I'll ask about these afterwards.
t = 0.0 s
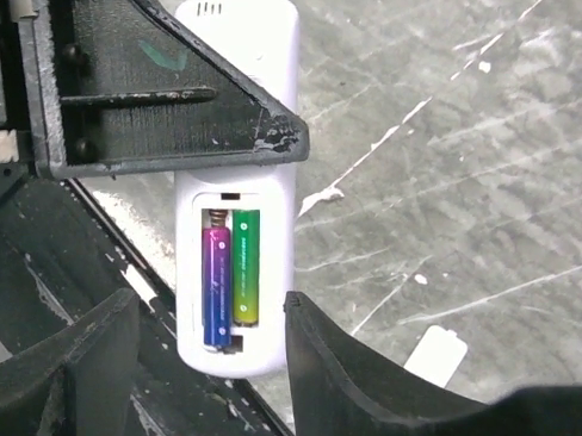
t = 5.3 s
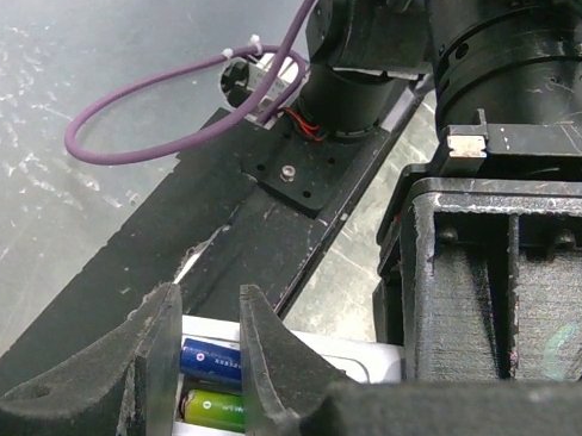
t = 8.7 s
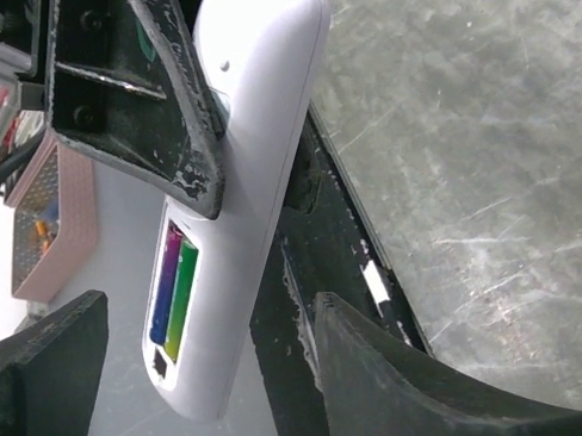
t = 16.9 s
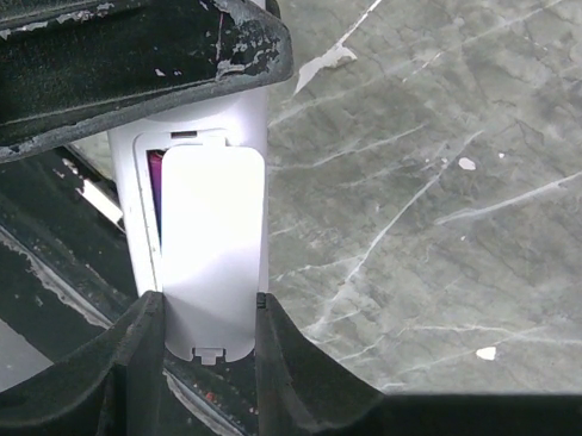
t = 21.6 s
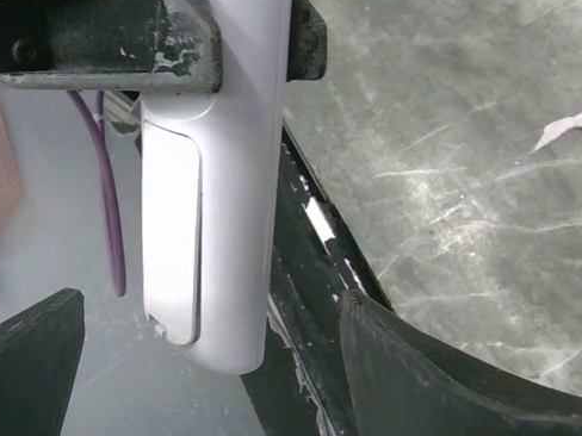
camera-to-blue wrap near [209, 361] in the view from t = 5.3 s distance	5 inches
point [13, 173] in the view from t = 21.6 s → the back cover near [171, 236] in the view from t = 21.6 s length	22 inches
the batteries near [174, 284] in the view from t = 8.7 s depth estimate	6 inches
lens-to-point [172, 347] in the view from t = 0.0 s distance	14 inches
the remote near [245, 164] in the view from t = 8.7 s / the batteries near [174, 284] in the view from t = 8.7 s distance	2 inches
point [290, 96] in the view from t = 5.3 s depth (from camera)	17 inches
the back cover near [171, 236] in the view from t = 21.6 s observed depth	5 inches
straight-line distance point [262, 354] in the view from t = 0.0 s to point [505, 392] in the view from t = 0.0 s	9 inches
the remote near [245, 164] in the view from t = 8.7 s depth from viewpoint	5 inches
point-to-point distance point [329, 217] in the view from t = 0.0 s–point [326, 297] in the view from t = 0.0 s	2 inches
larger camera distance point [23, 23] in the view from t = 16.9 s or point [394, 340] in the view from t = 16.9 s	Point [394, 340] in the view from t = 16.9 s
